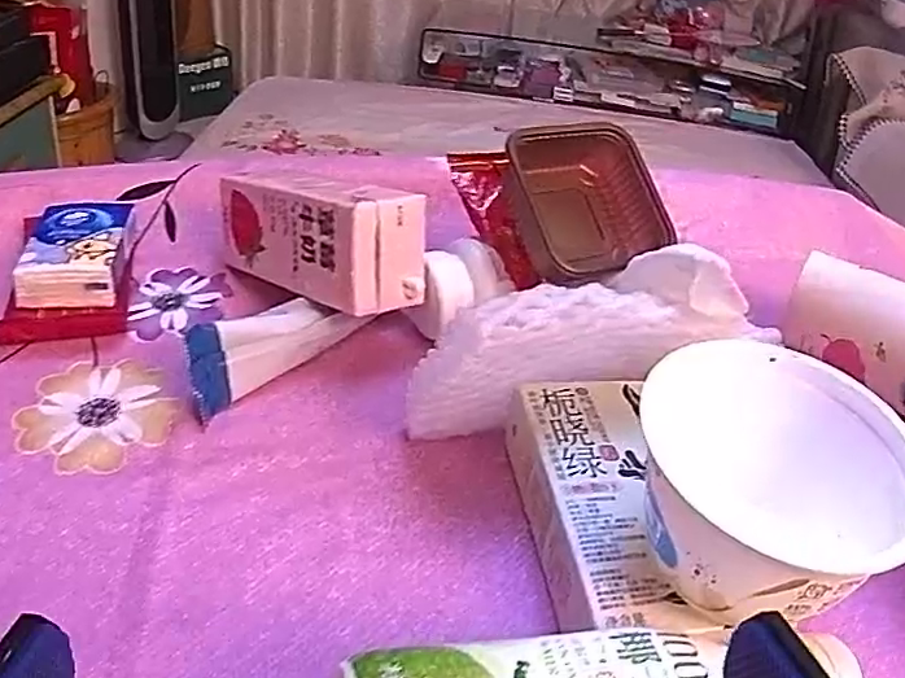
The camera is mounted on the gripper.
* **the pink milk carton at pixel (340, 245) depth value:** 36.2 cm.
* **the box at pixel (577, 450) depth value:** 29.9 cm.
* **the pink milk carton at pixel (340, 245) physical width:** 5.9 cm.
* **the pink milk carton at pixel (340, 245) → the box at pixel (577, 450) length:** 14.5 cm.
